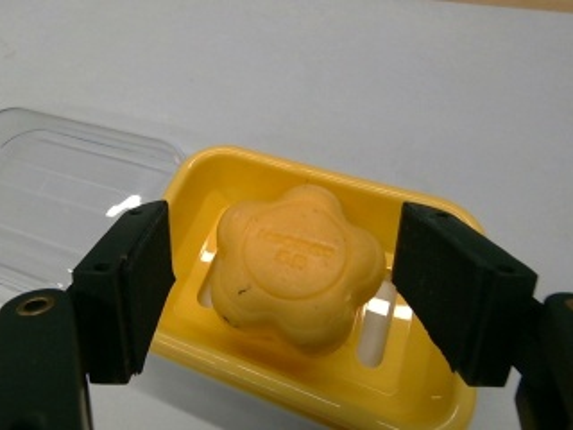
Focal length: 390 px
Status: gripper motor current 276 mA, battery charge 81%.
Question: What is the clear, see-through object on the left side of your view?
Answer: It is a transparent plastic lid or tray with rounded corners.

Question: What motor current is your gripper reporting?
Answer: My gripper motor current is 276 mA.

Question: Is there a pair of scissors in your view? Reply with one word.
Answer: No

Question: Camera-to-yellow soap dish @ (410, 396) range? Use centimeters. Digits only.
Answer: 14.3

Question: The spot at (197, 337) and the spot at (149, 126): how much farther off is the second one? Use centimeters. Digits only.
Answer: 7.9

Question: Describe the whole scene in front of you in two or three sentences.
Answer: A yellow flower-shaped bar of soap sits in a yellow plastic dish with slots in its base, on a pale surface. A clear plastic piece lies to the left of the dish. My two black gripper fingers are visible on either side of the soap.

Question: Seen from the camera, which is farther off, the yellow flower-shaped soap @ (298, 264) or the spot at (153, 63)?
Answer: spot at (153, 63)

